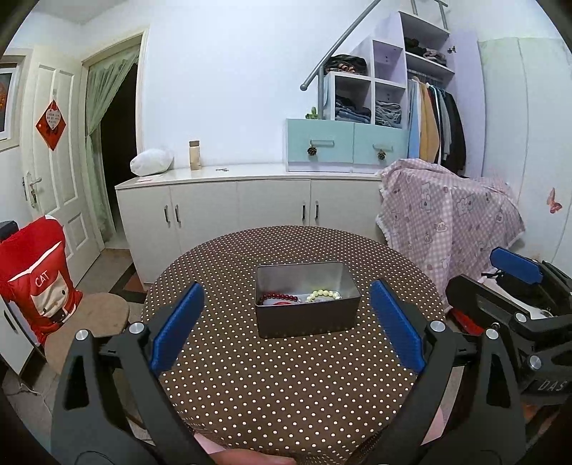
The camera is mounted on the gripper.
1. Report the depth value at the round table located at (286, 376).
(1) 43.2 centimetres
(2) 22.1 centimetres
2
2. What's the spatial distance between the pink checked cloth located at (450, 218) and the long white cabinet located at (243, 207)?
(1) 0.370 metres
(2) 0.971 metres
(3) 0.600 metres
2
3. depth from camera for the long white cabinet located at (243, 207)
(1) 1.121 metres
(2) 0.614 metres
1
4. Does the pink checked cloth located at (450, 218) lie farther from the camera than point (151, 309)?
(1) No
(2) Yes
2
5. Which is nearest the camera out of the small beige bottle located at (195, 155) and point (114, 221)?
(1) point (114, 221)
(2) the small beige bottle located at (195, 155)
2
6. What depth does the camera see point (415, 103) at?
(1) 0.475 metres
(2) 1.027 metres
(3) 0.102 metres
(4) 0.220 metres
2
